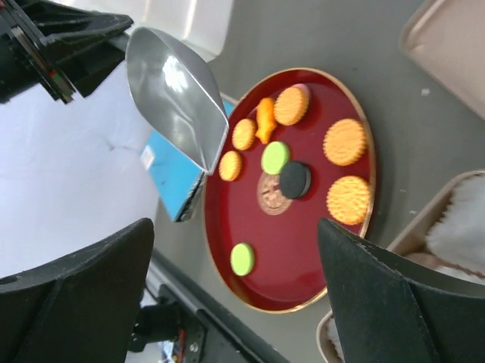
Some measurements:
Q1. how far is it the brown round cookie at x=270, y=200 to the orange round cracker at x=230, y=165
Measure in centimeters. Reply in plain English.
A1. 10.3 cm or so.

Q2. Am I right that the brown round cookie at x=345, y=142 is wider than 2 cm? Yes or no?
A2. yes

